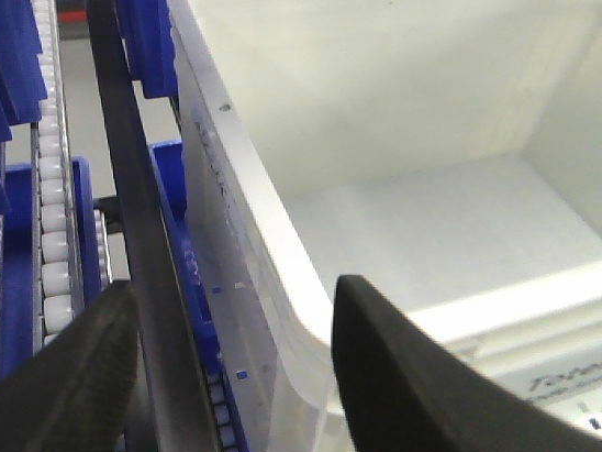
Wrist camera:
<question>Give the lateral move that would center the gripper on the point at [135, 213].</question>
<answer>left by 86 mm</answer>
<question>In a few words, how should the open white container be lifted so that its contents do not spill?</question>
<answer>Keep it level and well supported.</answer>
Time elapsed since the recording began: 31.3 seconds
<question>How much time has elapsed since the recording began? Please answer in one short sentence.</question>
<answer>A total of 31.3 seconds has elapsed since the recording began.</answer>
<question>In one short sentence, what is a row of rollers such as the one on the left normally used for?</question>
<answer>It is normally used to let boxes or bins slide along easily.</answer>
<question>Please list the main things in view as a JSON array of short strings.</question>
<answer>["white open container", "row of white rollers", "dark strip", "blue parts", "dark gripper fingers"]</answer>
